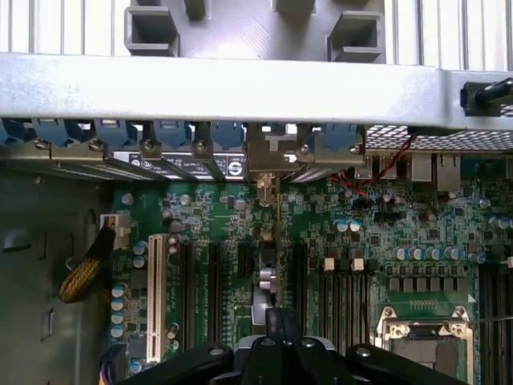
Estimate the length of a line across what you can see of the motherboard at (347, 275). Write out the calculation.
Real size ~ 27.4 cm
Opposite edges: (113, 270), (478, 279)
Size in pixels = sqrt((478 - 113)**2 + (279 - 270)**2) = 365 px
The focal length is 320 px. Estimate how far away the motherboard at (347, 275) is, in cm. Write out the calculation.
Distance = focal length * real size / size in pixels = 320 * 27.4 / 365 = 24.0 cm
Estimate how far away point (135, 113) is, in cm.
8.1
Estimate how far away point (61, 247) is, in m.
0.178
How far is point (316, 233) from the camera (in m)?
0.235
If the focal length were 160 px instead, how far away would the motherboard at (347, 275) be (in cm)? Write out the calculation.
Distance = focal length * real size / size in pixels = 160 * 27.4 / 365 = 12.0 cm
